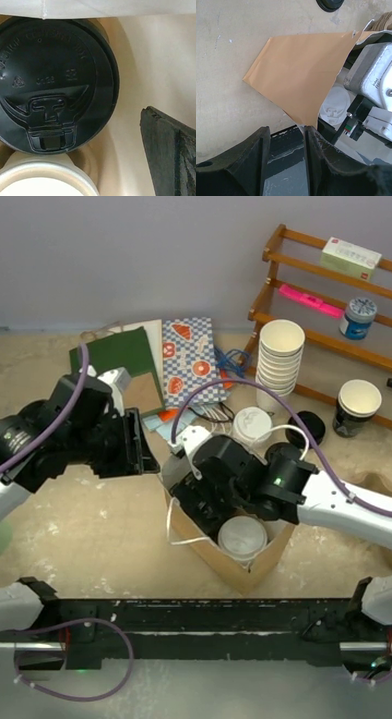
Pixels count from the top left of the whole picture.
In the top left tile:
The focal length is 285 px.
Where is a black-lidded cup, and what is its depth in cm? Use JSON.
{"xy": [46, 84], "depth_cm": 15.8}
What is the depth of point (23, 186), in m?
0.176
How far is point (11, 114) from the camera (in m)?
0.159
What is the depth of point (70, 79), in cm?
15.8
